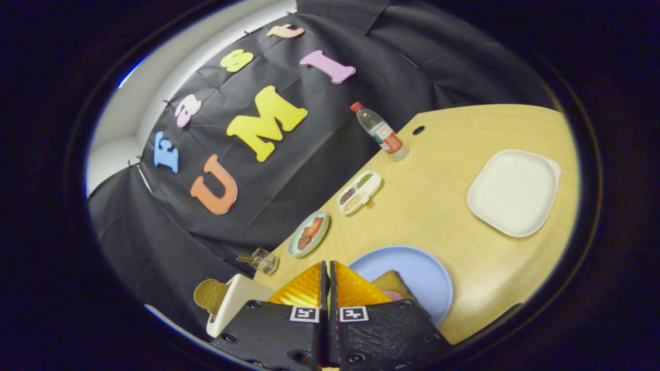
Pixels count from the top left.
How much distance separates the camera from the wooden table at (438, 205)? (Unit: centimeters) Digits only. 24.9
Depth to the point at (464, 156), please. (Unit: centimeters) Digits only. 26.3
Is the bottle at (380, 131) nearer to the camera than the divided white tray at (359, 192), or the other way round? bottle
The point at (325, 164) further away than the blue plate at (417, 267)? yes
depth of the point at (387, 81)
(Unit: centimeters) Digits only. 68.6
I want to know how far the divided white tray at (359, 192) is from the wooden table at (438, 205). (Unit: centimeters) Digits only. 29.0
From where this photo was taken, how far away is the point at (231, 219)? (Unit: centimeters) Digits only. 80.4
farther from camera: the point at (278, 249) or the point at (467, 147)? point at (278, 249)
